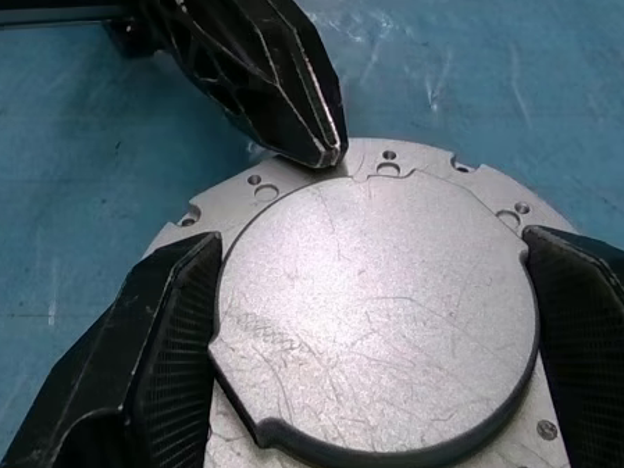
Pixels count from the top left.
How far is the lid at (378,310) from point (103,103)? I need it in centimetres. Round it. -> Approximately 14 centimetres
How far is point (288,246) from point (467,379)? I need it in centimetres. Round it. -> Approximately 4 centimetres
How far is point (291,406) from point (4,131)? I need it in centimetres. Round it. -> Approximately 16 centimetres
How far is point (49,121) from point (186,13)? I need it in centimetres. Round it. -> Approximately 9 centimetres
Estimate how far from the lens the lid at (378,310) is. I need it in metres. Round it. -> Approximately 0.09 metres
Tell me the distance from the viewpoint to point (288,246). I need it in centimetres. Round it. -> Approximately 10 centimetres
